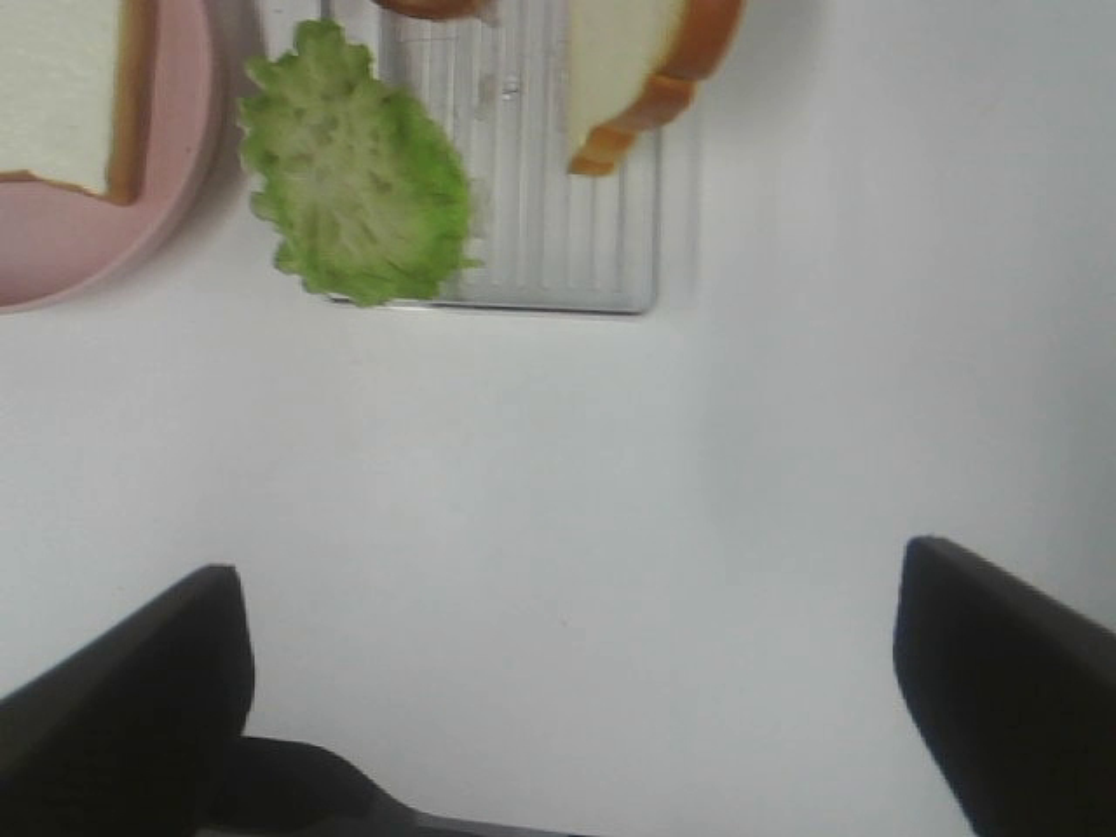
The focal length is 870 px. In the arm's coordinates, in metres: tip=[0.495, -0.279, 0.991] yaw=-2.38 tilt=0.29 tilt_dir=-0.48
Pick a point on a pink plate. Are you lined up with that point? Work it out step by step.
Pink plate: at (63, 239)
Where the gripper would land: (600, 406)
Gap right in the image ≈ -0.236 m
Gap up in the image ≈ 0.068 m
Image right, in the arm's axes = (cos(yaw), sin(yaw)) = (cos(-2.38), sin(-2.38)) = (-0.724, -0.690)
Image up, in the arm's axes = (-sin(yaw), cos(yaw)) = (0.690, -0.724)
Move = gap right × image right + gap up × image up = -0.236 × (-0.724, -0.690) + 0.068 × (0.690, -0.724) = (0.218, 0.114) m
Target = tip + move = (0.495, -0.279) + (0.218, 0.114) = (0.713, -0.165) m
Distance to move = √(0.218² + 0.114²) = 0.246 m
Lined up (within 0.02 m)? 0.246 ≥ 0.02, so no
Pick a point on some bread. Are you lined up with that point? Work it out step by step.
Bread: at (75, 56)
Where the gripper would land: (600, 406)
Gap right in the image ≈ -0.221 m
Gap up in the image ≈ 0.143 m
Image right, in the arm's axes = (cos(yaw), sin(yaw)) = (cos(-2.38), sin(-2.38)) = (-0.724, -0.690)
Image up, in the arm's axes = (-sin(yaw), cos(yaw)) = (0.690, -0.724)
Move = gap right × image right + gap up × image up = -0.221 × (-0.724, -0.690) + 0.143 × (0.690, -0.724) = (0.259, 0.049) m
Target = tip + move = (0.495, -0.279) + (0.259, 0.049) = (0.754, -0.230) m
Distance to move = √(0.259² + 0.049²) = 0.264 m
Lined up (within 0.02 m)? 0.264 ≥ 0.02, so no
